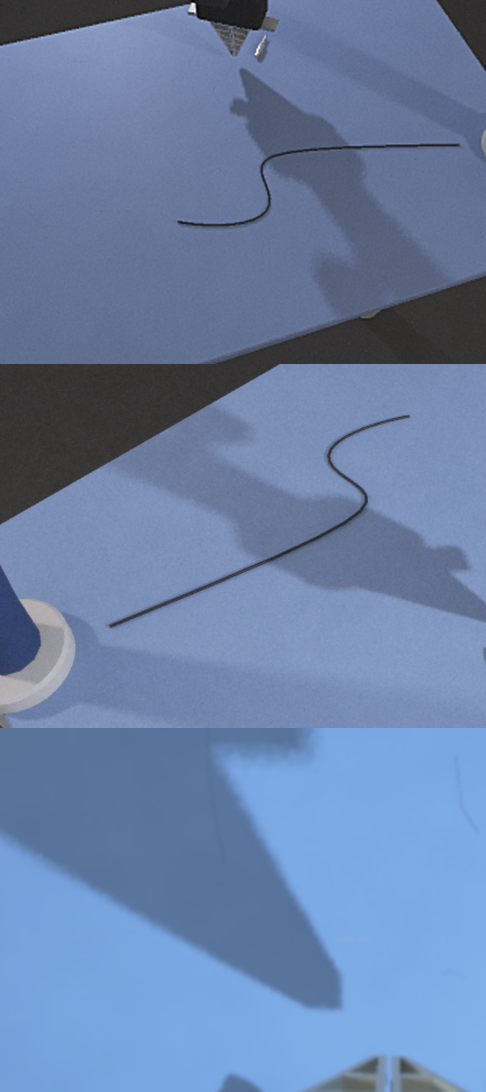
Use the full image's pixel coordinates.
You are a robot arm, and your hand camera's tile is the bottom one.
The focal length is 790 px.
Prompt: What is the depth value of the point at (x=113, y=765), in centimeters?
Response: The point at (x=113, y=765) sits about 17.3 cm away.

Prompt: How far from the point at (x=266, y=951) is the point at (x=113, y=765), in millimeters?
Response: I'd say 54 mm.

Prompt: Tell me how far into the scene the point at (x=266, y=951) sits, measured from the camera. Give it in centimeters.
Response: Roughly 17.3 cm from the viewpoint.

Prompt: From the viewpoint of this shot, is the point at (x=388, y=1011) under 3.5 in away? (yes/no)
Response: no

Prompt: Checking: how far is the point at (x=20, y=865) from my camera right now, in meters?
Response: About 0.183 m.

